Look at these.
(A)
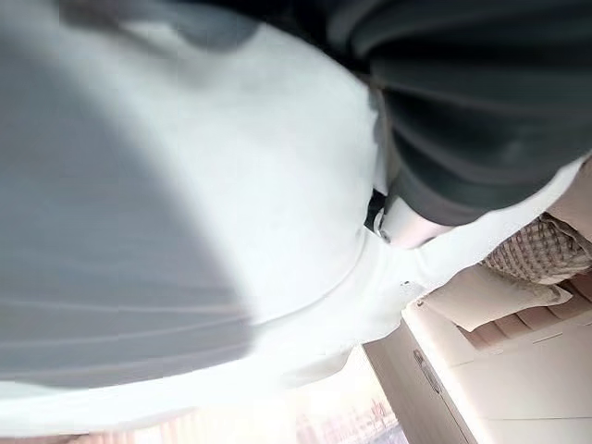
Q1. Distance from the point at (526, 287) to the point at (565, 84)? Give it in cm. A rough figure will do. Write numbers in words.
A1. one hundred thirty-two centimetres

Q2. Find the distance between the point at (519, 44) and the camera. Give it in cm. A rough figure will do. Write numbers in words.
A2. nine centimetres

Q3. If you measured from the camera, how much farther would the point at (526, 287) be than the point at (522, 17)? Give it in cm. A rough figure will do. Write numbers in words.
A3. one hundred five centimetres

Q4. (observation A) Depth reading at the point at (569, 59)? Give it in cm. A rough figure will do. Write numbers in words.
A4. nine centimetres

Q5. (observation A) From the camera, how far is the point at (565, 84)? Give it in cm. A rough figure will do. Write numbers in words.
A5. ten centimetres

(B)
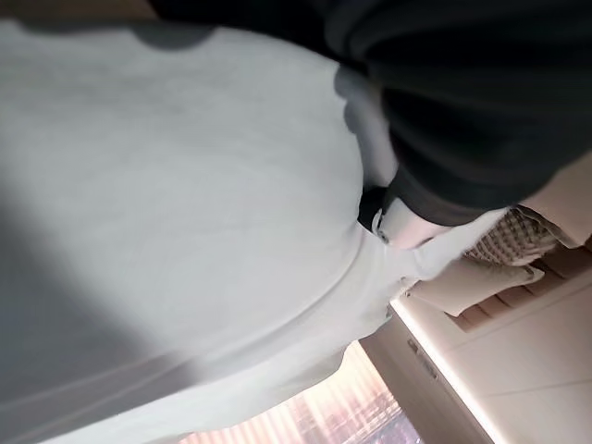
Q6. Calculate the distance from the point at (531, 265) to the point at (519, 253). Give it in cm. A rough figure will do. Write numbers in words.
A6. fourteen centimetres

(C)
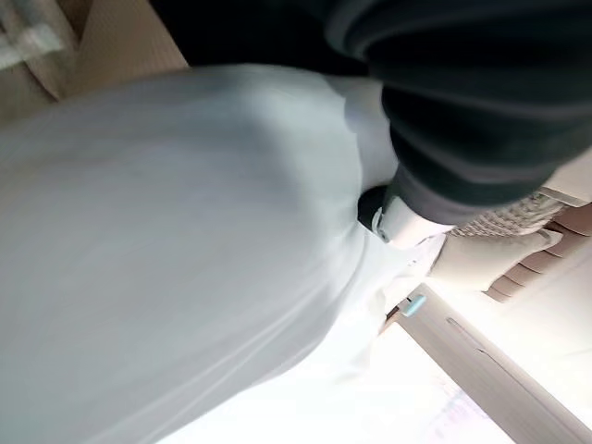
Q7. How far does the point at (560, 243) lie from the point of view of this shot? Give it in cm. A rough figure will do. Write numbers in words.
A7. one hundred eight centimetres

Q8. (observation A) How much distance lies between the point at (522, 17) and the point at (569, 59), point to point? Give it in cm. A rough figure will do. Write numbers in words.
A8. two centimetres

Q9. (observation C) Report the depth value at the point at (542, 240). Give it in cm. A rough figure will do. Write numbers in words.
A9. one hundred six centimetres

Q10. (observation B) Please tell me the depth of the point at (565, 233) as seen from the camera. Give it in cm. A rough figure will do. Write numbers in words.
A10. ninety-five centimetres

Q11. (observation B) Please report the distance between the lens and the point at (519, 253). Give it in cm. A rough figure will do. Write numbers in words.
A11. one hundred five centimetres

